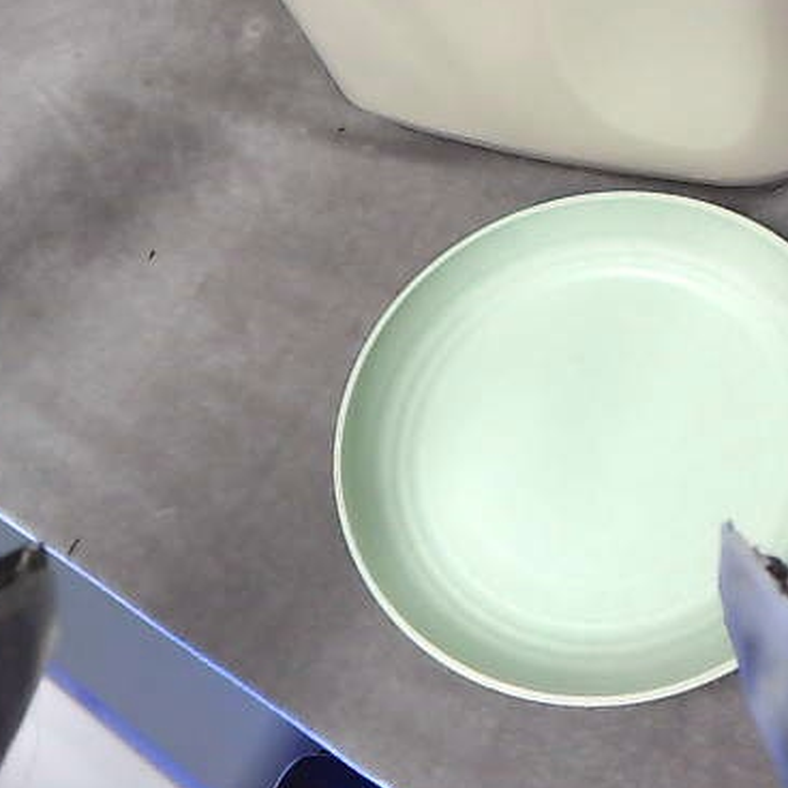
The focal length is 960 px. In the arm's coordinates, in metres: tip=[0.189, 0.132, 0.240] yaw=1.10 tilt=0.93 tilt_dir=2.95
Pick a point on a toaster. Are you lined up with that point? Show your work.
Toaster: pixel (701, 26)
Going straight down, the gripper lands at: (628, 781)
Gap right in the picture ≈ 0.062 m
Gap up in the picture ≈ 0.208 m
Picture right, in the arm's axes = (cos(yaw), sin(yaw)) = (cos(1.10), sin(1.10)) = (0.454, 0.891)
Picture up, in the arm's axes = (-sin(yaw), cos(yaw)) = (-0.891, 0.454)
Move = gap right × picture right + gap up × picture up = 0.062 × (0.454, 0.891) + 0.208 × (-0.891, 0.454) = (-0.157, 0.150) m
Target = tip + move = (0.189, 0.132) + (-0.157, 0.150) = (0.032, 0.282) m
Distance to move = √((-0.157)² + 0.150²) = 0.217 m
Lined up (within 0.02 m)? 0.217 ≥ 0.02, so no
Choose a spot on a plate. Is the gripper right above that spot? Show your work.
Plate: pixel (619, 373)
Going straight down, the gripper lands at: (628, 781)
Gap right in the picture ≈ 0.015 m
Gap up in the picture ≈ 0.149 m
Picture right, in the arm's axes = (cos(yaw), sin(yaw)) = (cos(1.10), sin(1.10)) = (0.454, 0.891)
Picture up, in the arm's axes = (-sin(yaw), cos(yaw)) = (-0.891, 0.454)
Move = gap right × picture right + gap up × picture up = 0.015 × (0.454, 0.891) + 0.149 × (-0.891, 0.454) = (-0.126, 0.081) m
Target = tip + move = (0.189, 0.132) + (-0.126, 0.081) = (0.063, 0.213) m
Distance to move = √((-0.126)² + 0.081²) = 0.150 m
Lined up (within 0.02 m)? 0.150 ≥ 0.02, so no
